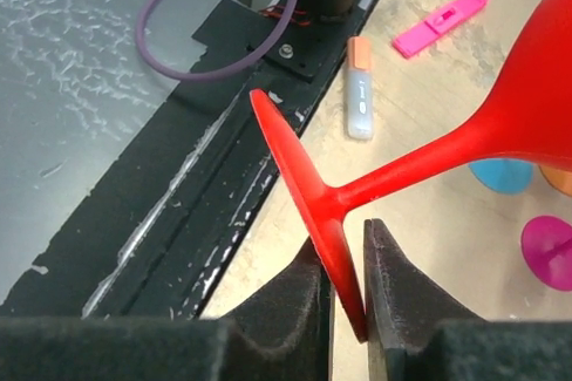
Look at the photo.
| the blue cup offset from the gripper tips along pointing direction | 23.5 centimeters |
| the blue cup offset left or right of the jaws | right by 14.7 centimeters |
